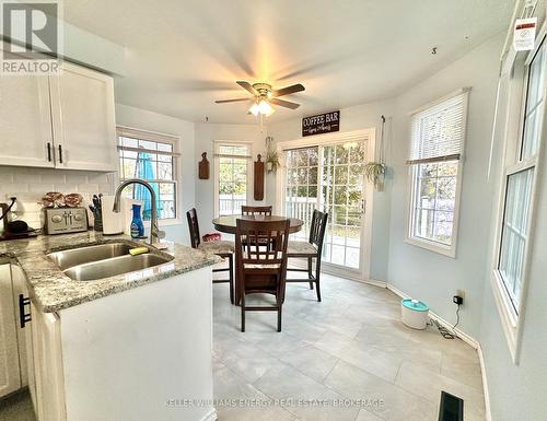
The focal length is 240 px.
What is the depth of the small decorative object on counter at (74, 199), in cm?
199.2
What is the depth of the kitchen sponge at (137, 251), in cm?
139.2
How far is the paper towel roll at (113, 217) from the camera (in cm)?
178.4
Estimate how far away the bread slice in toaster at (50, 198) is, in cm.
190.4
